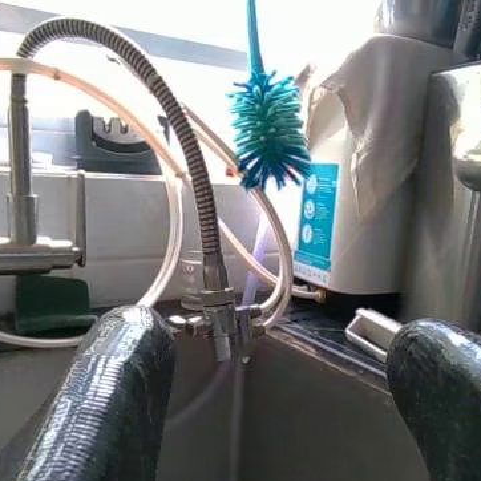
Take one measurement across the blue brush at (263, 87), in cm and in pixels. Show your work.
Real span ≈ 4.9 cm
Opposite edges: (231, 93), (293, 83)
Span in pixels = √((293 − 231)² + (93 − 83)²) = 63 px
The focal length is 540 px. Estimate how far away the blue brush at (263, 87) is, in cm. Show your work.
Distance = focal length × real span / span in pixels = 540 × 4.9 / 63 = 42.0 cm
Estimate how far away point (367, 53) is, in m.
0.474
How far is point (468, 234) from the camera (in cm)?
43.9
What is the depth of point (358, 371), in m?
0.418
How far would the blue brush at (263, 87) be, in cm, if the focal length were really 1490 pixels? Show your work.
Distance = focal length × real span / span in pixels = 1490 × 4.9 / 63 = 115.9 cm
